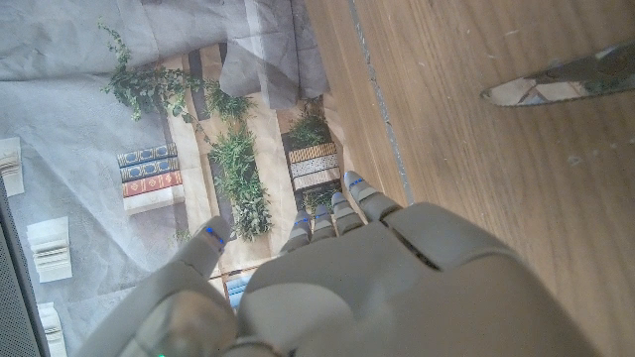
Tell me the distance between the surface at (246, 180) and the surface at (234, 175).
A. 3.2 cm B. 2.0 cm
A. 3.2 cm
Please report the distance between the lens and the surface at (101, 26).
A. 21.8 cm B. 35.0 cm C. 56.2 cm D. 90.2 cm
C. 56.2 cm
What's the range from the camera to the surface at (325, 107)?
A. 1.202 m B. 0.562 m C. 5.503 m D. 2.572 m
B. 0.562 m
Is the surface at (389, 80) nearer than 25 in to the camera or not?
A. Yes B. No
A. Yes
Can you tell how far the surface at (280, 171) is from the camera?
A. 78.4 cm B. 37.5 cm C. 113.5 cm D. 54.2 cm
D. 54.2 cm
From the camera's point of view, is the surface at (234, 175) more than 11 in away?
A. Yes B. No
A. Yes
